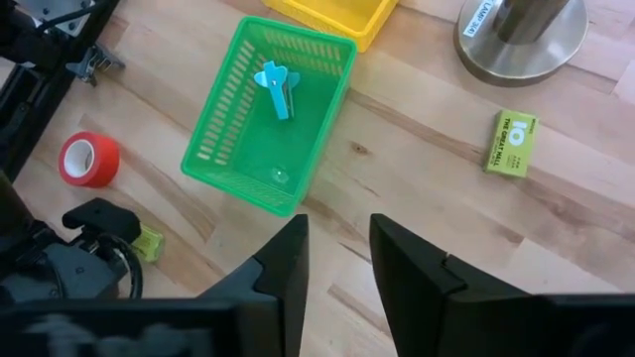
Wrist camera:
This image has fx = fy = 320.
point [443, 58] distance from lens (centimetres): 30
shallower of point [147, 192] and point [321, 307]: point [321, 307]
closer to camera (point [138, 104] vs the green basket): green basket
